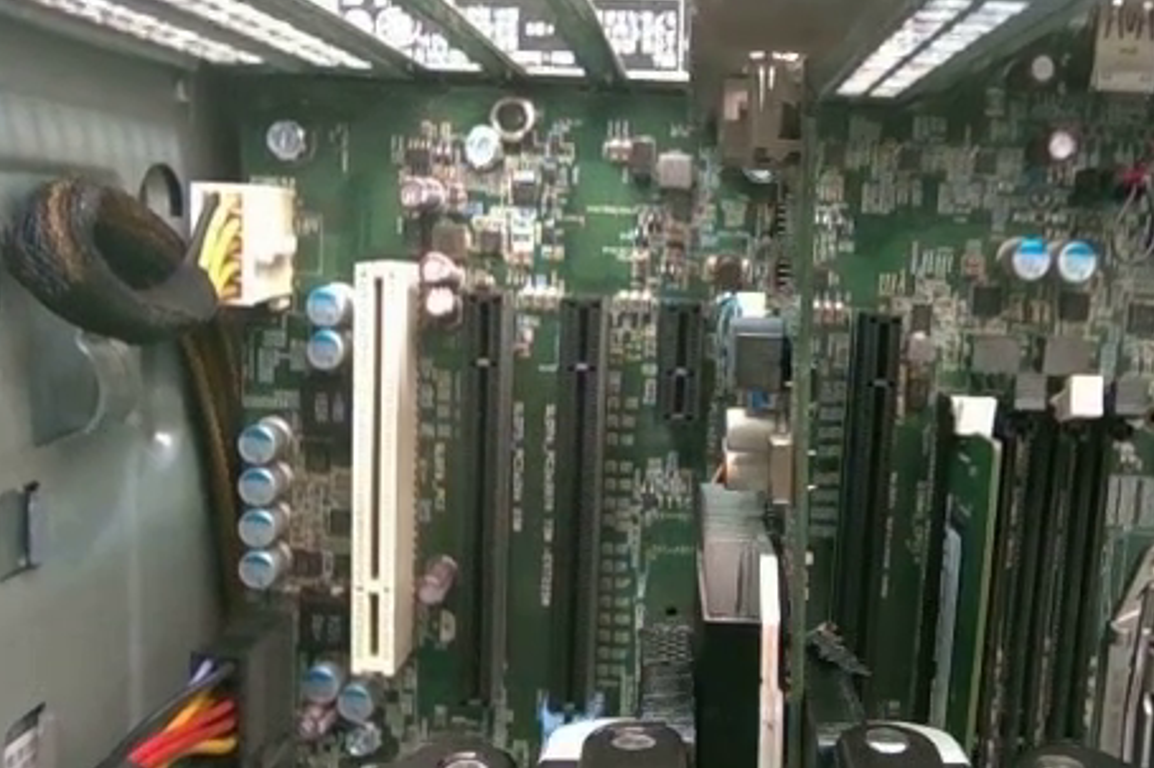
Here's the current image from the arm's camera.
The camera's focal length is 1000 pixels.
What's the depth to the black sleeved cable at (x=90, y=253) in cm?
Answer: ~15.2 cm
